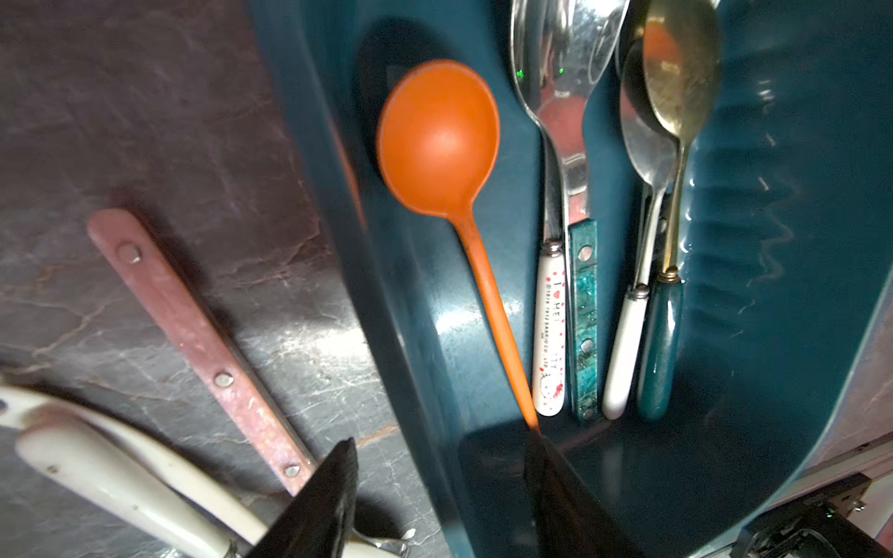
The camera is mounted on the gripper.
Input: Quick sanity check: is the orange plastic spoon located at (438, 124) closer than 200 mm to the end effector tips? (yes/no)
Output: Yes
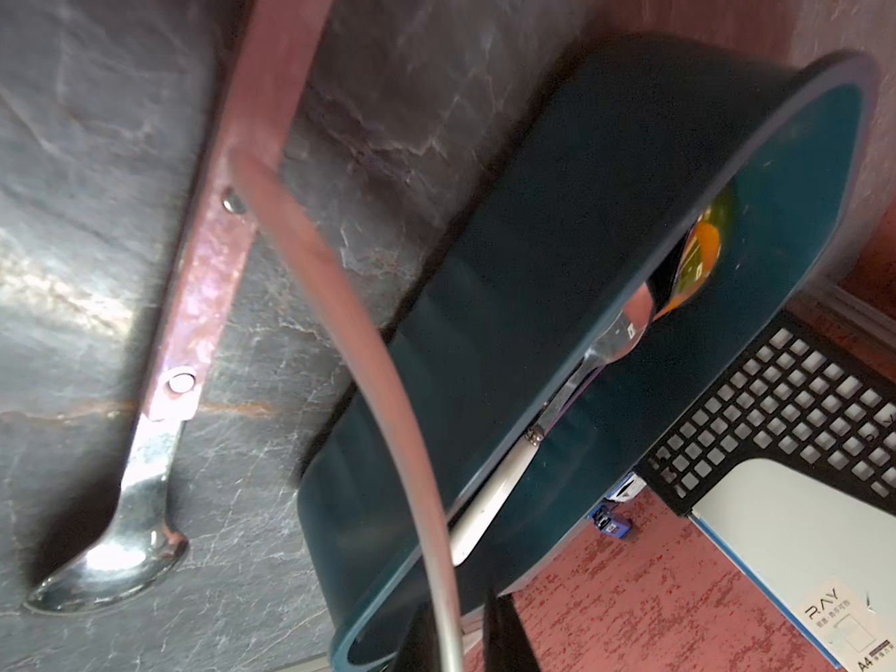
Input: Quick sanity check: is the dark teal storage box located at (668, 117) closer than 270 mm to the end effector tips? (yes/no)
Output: Yes
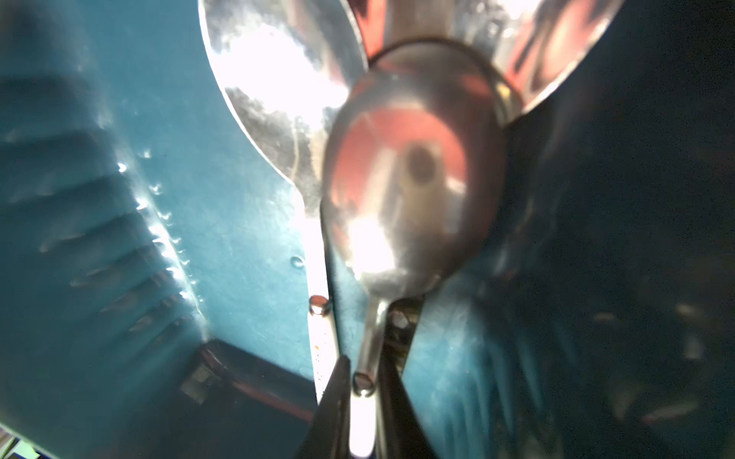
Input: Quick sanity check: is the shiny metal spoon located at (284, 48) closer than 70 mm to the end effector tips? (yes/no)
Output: No
